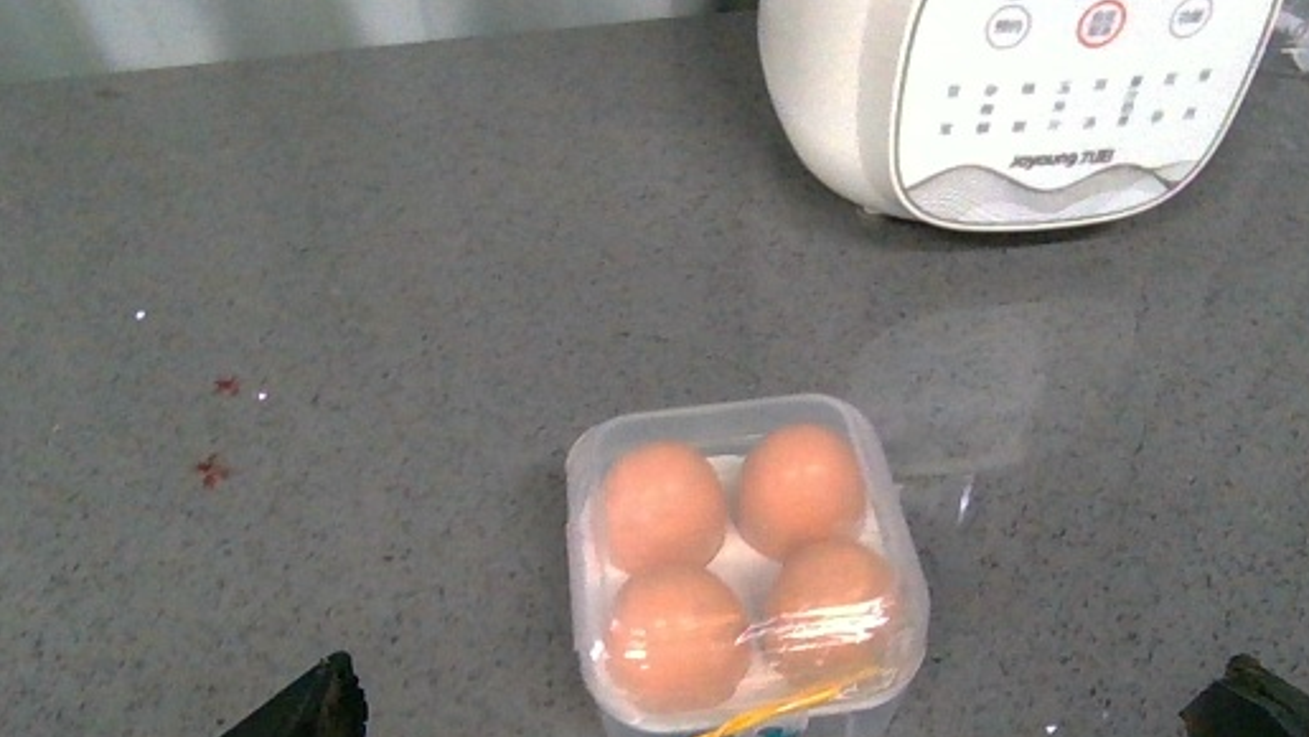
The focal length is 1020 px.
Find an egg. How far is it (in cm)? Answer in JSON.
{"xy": [801, 491], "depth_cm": 30.5}
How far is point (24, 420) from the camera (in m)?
0.41
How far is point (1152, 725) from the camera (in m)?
0.32
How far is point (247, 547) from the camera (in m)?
0.36
